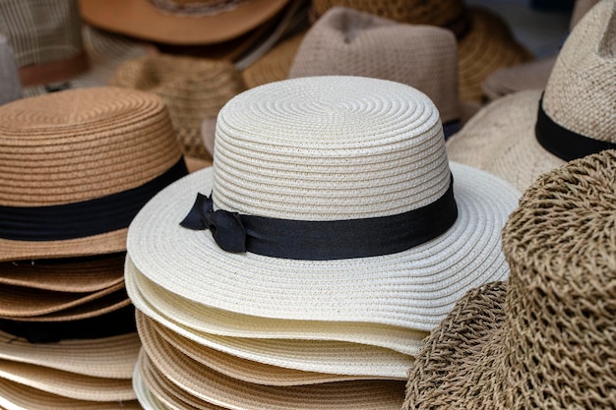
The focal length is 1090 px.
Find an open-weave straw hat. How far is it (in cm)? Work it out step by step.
Position in the image: (322, 188)
Edges: (133, 220), (514, 203)
Apparent span = √((514 − 133)² + (220 − 203)²) = 381 px
Real span ≈ 30.9 cm
Distance from the camera = focal length × real span / apparent span = 1090 × 30.9 / 381 = 88.4 cm
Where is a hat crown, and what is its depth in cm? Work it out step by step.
Position in the image: (329, 150)
Edges: (215, 154), (443, 146)
Apparent span = √((443 − 215)² + (154 − 146)²) = 228 px
Real span ≈ 18.5 cm
Distance from the camera = focal length × real span / apparent span = 1090 × 18.5 / 228 = 88.4 cm
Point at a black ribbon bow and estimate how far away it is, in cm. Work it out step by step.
Position in the image: (216, 224)
Edges: (192, 207), (245, 244)
Apparent span = √((245 − 192)² + (244 − 207)²) = 65 px
Real span ≈ 5.4 cm
Distance from the camera = focal length × real span / apparent span = 1090 × 5.4 / 65 = 90.6 cm
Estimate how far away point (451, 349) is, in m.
0.824
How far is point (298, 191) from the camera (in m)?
0.867
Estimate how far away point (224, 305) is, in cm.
85.2
